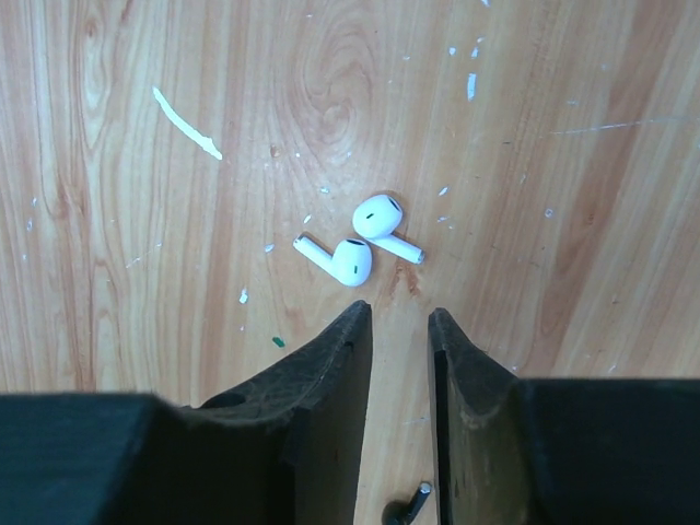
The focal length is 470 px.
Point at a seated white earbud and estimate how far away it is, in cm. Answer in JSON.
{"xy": [377, 213], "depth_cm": 17.1}
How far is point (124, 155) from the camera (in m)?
0.182
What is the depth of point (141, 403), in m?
0.035
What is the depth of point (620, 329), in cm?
19.1
